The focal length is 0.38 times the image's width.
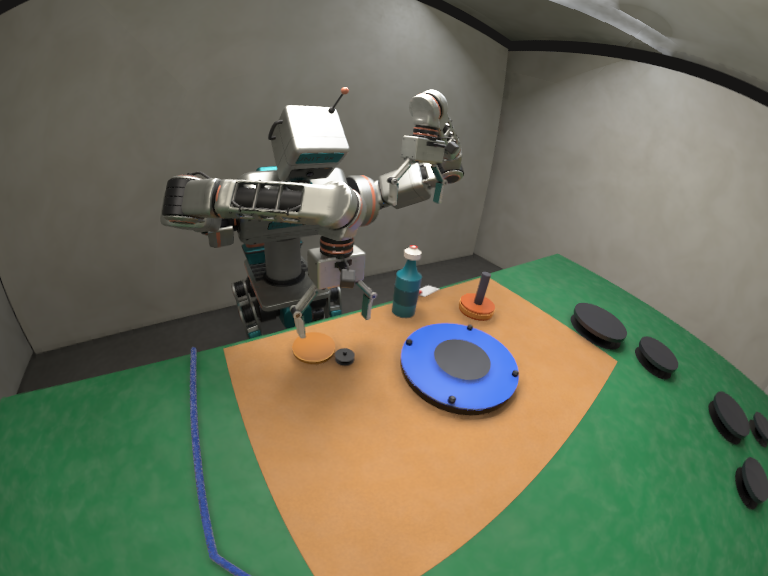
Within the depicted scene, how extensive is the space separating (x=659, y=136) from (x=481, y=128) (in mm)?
1680

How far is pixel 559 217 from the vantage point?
232.2 cm

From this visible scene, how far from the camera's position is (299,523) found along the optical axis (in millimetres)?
316

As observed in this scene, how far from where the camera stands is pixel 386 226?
2392 mm

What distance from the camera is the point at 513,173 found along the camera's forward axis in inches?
103.14

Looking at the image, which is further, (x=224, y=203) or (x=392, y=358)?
(x=392, y=358)

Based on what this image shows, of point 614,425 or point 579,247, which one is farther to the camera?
point 579,247

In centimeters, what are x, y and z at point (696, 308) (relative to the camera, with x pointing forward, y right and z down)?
(133.3, 245.4, 16.1)

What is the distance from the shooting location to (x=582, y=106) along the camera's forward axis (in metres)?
1.788

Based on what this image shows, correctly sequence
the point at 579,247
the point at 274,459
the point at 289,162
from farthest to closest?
the point at 579,247
the point at 289,162
the point at 274,459

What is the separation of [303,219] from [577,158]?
2613 mm

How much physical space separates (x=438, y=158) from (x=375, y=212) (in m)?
0.416

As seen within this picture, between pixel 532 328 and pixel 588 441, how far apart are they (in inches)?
16.27

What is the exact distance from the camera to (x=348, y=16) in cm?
132.9

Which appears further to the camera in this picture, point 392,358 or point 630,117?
point 630,117

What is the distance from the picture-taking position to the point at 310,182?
877 millimetres

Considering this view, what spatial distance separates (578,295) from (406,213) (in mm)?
1666

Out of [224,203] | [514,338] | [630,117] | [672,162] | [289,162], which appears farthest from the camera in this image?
[630,117]

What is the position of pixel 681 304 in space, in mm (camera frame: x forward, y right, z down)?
(1453, 2372, 132)

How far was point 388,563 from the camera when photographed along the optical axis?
27.6cm

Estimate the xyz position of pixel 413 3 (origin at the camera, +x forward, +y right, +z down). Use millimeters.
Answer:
(1453, 224, -2159)

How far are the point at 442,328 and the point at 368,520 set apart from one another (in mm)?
499

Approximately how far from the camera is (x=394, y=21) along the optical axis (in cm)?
148.8
